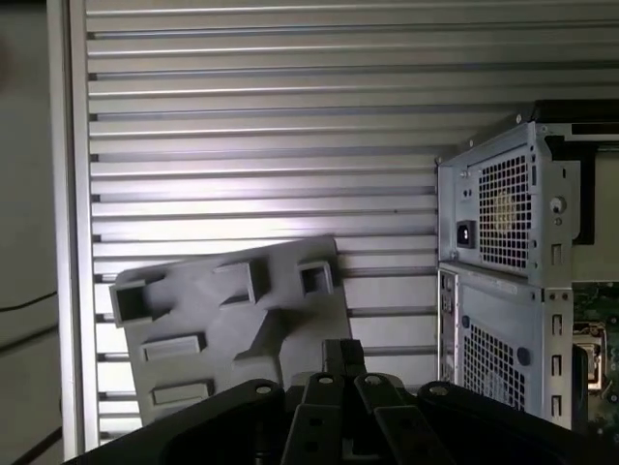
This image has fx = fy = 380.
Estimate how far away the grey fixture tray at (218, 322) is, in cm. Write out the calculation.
True size ≈ 21.5 cm
Edge pixels: (129, 348), (346, 309)
Apparent size = √((346 − 129)² + (348 − 309)²) = 220 px
Depth = focal length × true size / apparent size = 380 × 21.5 / 220 = 37.1 cm
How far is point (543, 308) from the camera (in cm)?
20.4
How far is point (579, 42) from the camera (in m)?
0.364
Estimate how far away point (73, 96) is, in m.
0.378
